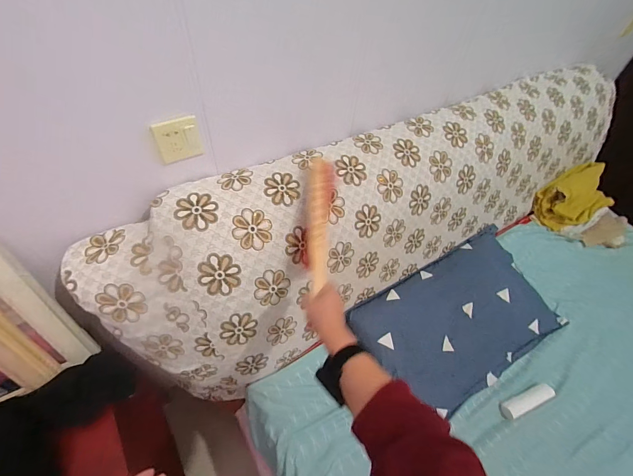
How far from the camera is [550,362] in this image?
1023 millimetres

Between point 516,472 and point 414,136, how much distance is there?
3.173 feet

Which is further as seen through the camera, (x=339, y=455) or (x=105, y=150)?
(x=339, y=455)

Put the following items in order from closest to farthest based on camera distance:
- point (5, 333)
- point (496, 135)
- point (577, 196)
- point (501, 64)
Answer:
point (5, 333) < point (496, 135) < point (501, 64) < point (577, 196)

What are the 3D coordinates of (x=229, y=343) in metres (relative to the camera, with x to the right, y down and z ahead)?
(-0.199, 0.240, 0.709)

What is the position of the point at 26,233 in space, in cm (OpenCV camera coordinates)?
(-60.5, -0.9, 64.5)

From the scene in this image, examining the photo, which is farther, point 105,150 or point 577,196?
point 577,196

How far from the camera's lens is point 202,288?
2.096ft

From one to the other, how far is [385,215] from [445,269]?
1.366 ft

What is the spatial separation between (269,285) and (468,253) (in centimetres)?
82.2

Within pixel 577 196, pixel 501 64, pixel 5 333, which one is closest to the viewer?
pixel 5 333

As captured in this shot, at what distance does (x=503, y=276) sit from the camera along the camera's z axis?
113.1 cm

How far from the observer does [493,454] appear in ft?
2.852

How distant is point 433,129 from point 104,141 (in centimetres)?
87.7

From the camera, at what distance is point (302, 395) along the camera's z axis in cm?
85.4

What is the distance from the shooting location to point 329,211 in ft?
2.483

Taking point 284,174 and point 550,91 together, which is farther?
point 550,91

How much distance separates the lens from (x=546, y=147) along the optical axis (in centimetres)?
121.3

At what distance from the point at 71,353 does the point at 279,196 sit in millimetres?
604

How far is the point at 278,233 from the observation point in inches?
27.59

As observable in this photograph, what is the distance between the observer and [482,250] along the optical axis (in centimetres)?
118.8

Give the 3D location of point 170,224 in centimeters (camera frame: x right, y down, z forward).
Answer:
(-29.9, -2.7, 63.1)

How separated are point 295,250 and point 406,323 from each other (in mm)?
477
